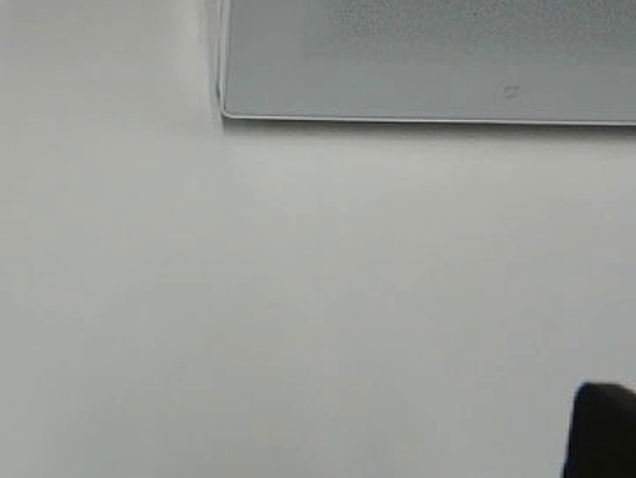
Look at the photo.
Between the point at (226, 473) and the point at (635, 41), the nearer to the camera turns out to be the point at (226, 473).
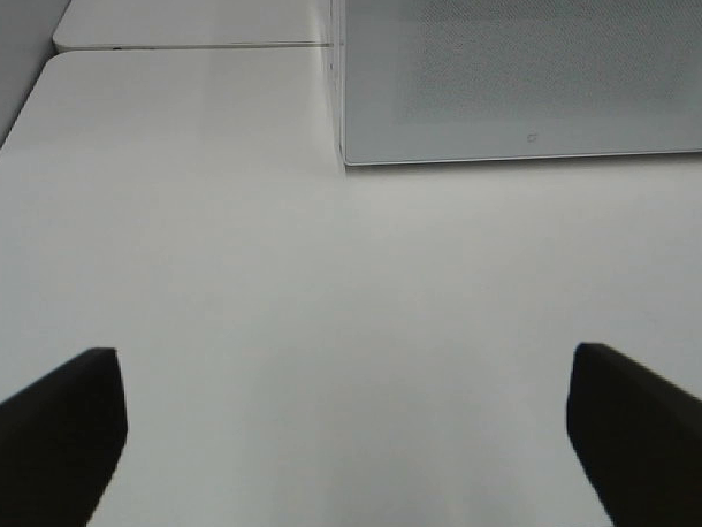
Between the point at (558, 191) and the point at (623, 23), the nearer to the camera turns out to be the point at (623, 23).
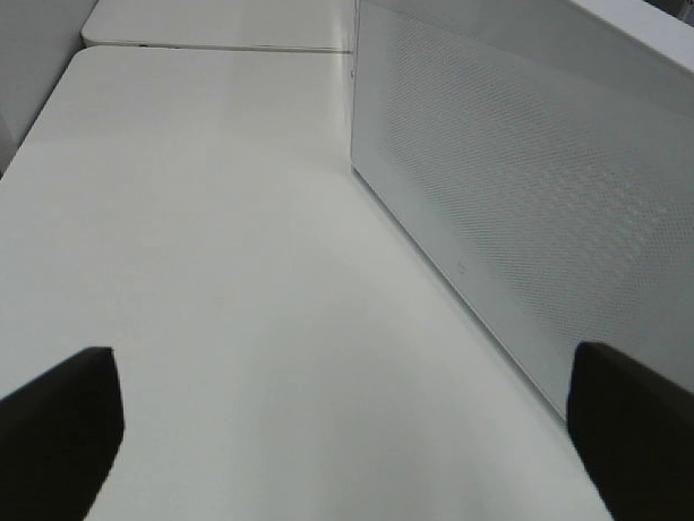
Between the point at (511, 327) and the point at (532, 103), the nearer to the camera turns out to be the point at (532, 103).
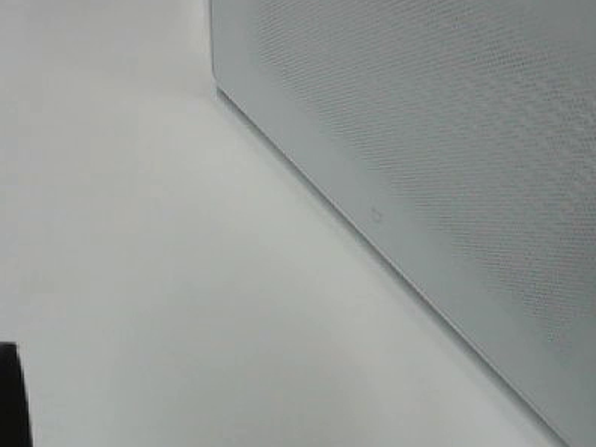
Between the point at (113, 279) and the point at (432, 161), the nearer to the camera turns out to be the point at (432, 161).
